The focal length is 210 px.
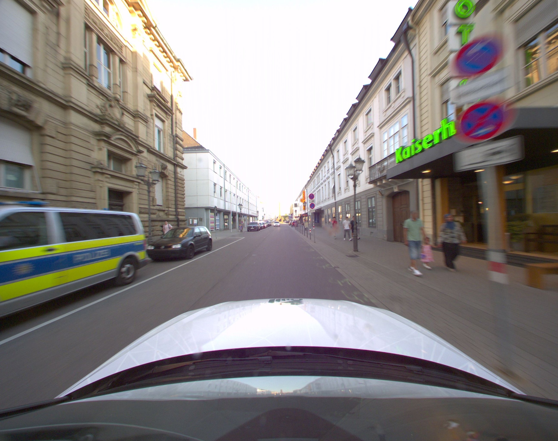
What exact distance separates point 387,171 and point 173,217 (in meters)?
18.5

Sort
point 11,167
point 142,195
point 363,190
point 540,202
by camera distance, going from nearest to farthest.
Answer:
point 540,202
point 11,167
point 142,195
point 363,190

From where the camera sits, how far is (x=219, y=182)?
34.1 meters

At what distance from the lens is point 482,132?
2160 mm

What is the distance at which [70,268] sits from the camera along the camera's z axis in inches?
156

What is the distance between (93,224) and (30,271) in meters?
1.40

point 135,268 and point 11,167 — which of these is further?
point 11,167

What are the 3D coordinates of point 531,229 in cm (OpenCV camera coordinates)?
(834, 33, 700)

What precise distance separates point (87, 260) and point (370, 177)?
15.0 metres

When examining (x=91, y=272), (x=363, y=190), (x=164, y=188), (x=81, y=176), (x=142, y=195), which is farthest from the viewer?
(x=164, y=188)

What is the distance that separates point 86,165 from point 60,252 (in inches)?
403

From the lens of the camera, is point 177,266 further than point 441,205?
No

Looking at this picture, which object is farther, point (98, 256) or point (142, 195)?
point (142, 195)

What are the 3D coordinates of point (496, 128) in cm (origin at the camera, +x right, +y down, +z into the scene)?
(213, -89, 208)

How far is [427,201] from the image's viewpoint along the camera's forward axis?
10.1 m

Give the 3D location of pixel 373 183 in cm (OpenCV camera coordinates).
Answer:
(625, -244, 1437)

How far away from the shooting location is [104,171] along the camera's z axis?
1165cm

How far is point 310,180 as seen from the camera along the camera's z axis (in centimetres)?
4959

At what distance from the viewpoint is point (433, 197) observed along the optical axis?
32.3ft

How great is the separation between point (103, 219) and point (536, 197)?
12.8m

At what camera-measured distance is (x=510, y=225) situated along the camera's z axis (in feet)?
23.6

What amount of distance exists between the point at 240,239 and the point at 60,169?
37.7 feet

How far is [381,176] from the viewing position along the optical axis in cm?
1289
